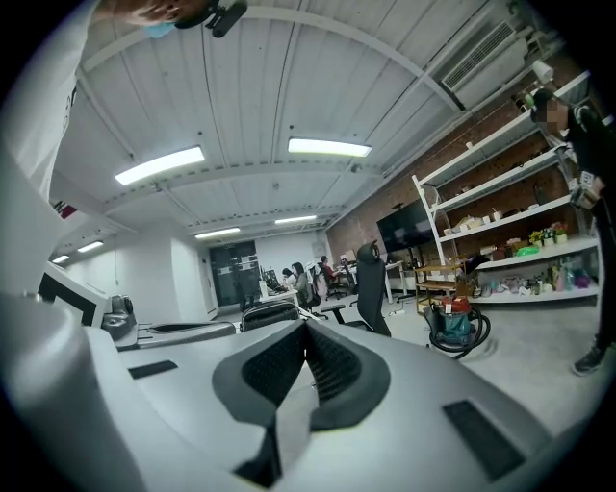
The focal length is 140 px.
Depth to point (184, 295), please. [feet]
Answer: 9.0 feet
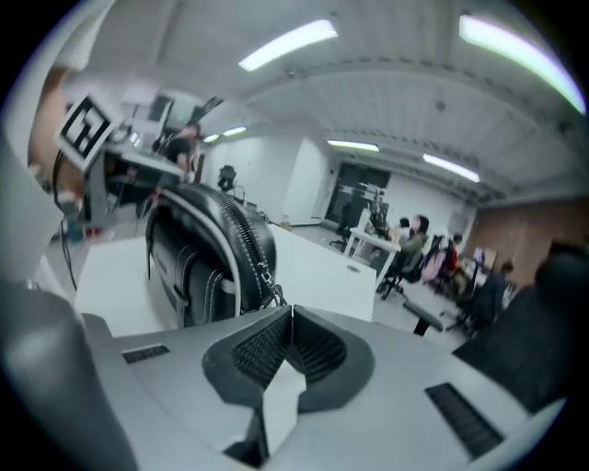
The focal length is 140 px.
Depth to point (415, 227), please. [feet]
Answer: 4.8 feet
